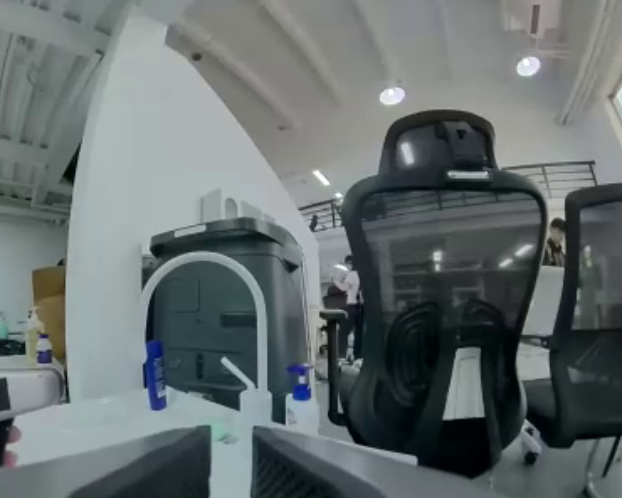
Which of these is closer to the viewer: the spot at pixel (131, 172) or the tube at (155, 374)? The tube at (155, 374).
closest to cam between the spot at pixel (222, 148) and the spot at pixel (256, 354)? the spot at pixel (256, 354)
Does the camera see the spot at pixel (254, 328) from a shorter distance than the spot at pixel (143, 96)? Yes.
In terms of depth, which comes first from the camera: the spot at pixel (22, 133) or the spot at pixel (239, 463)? The spot at pixel (239, 463) is nearer the lens.
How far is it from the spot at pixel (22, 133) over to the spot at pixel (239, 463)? It's about 3.489 metres.
